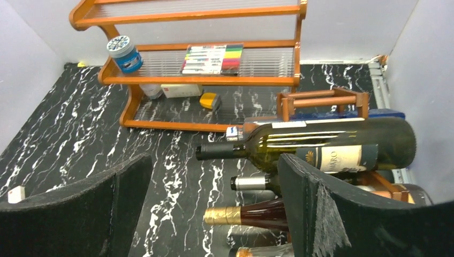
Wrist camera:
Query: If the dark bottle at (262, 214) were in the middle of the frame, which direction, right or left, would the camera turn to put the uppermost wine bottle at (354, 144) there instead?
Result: Right.
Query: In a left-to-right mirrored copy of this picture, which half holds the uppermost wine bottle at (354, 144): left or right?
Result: Left.
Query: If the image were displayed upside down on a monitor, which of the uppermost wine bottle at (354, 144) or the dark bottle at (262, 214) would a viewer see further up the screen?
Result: The dark bottle.
